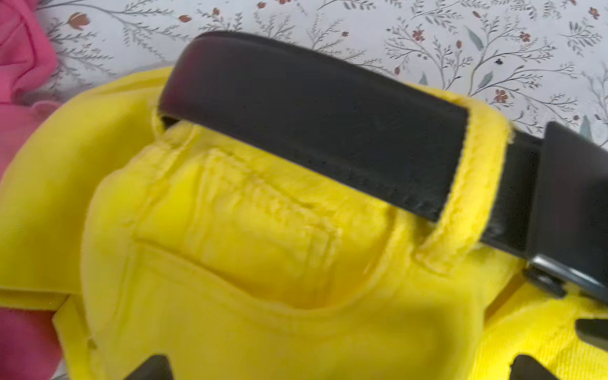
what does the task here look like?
threading a belt through trouser loops
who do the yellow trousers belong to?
i can't tell who owns them from the photo.
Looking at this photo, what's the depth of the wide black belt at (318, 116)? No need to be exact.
Around 10 centimeters.
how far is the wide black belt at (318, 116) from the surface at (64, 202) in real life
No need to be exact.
Around 16 centimeters.
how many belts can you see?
there is one belt.
